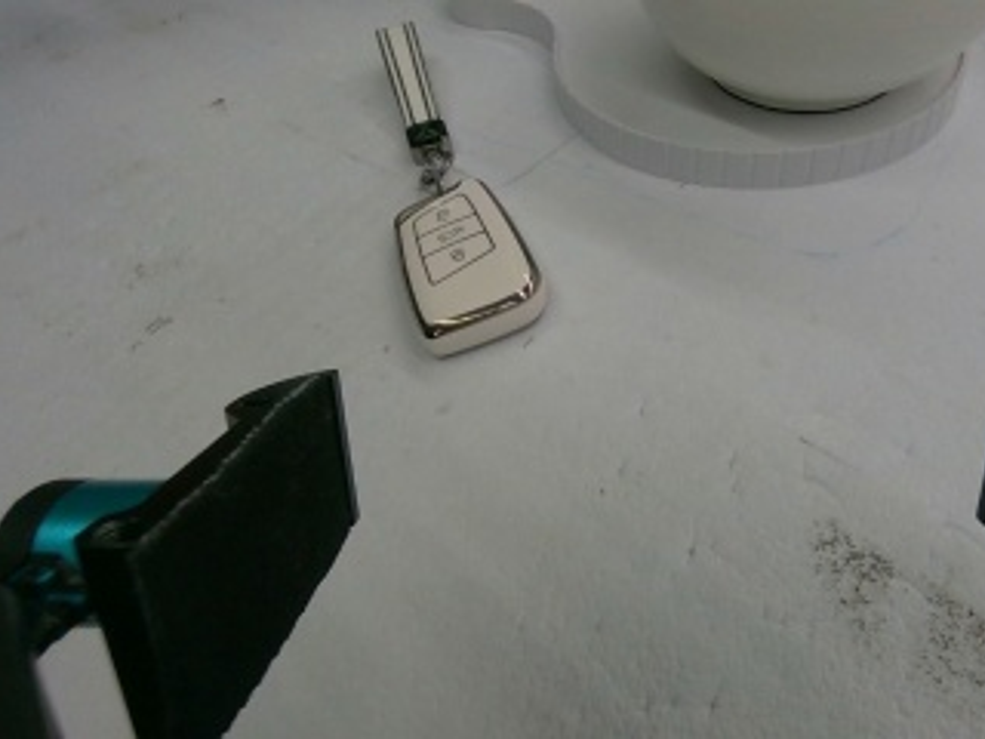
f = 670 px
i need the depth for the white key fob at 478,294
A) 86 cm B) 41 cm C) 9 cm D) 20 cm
D
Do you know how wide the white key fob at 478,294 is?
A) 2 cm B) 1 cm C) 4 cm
C
